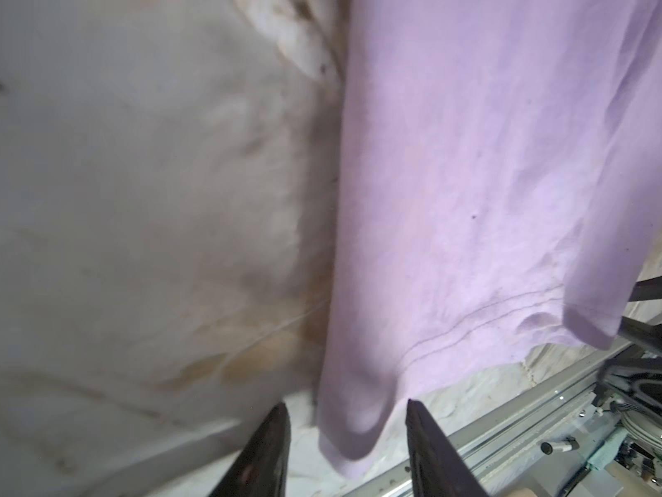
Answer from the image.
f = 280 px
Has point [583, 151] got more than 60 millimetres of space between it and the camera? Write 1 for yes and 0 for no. 1
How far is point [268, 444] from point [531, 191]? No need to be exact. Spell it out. One hundred ten millimetres
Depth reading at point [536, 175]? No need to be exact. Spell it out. Ninety millimetres
